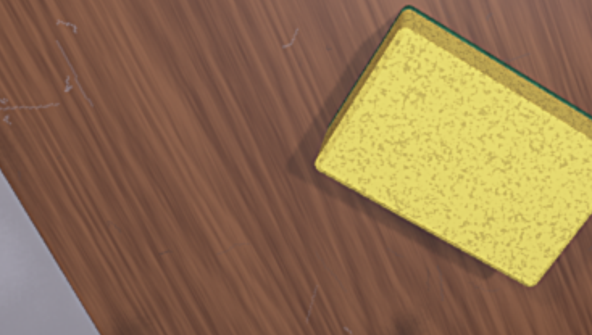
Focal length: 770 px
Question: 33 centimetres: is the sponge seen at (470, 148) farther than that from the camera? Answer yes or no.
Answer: No.

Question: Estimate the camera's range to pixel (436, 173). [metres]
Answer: 0.242

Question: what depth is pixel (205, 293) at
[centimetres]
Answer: 31.7

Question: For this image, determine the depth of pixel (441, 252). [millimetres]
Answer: 293

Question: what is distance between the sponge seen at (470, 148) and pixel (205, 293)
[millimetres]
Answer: 131

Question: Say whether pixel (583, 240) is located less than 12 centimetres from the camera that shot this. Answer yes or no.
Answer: No.

